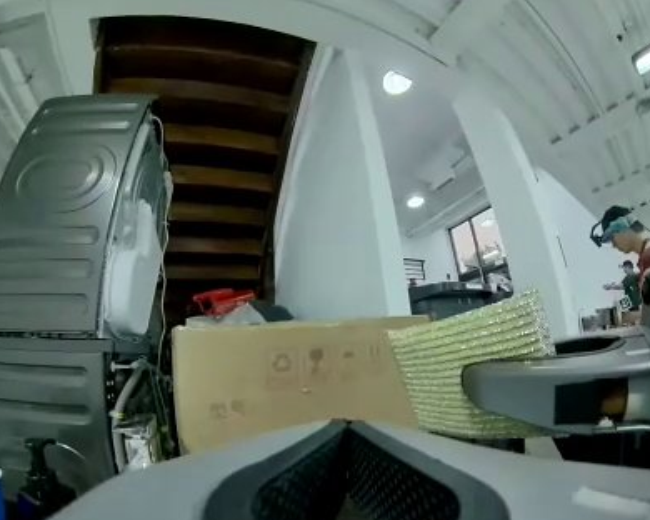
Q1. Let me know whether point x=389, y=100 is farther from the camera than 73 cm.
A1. Yep

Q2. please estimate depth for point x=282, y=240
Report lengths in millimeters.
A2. 2255 mm

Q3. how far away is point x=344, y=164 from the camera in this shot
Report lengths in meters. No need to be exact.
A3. 1.15 m

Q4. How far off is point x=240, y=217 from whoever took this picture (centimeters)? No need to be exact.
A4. 191 cm

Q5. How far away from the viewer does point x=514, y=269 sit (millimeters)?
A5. 1119 mm

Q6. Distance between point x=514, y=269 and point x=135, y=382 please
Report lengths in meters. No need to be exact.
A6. 1.65 m

